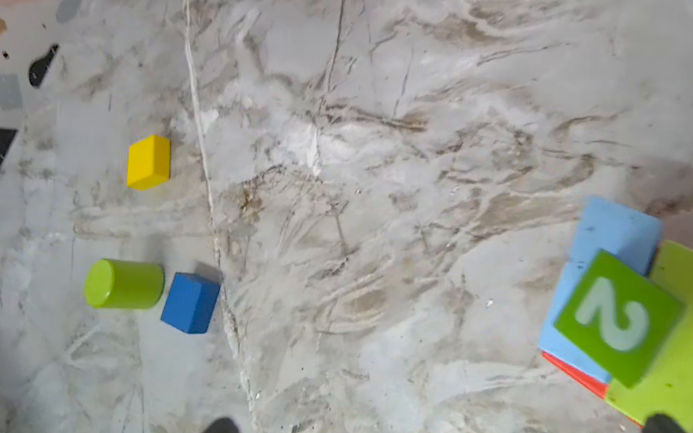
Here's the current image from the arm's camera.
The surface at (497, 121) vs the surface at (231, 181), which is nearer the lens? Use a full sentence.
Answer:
When the surface at (497, 121) and the surface at (231, 181) are compared by distance to the camera, the closer is the surface at (497, 121).
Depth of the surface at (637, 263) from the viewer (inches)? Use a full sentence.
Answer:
By my estimate, the surface at (637, 263) is 7.2 inches from the camera.
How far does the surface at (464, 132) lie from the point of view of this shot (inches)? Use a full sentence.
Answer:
Along the camera's viewing axis, the surface at (464, 132) is 11.2 inches out.
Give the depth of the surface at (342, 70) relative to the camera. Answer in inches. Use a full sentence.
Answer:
Measured from the camera, the surface at (342, 70) is 13.6 inches away.
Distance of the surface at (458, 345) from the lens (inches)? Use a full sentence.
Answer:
The surface at (458, 345) appears at a camera distance of 10.6 inches.
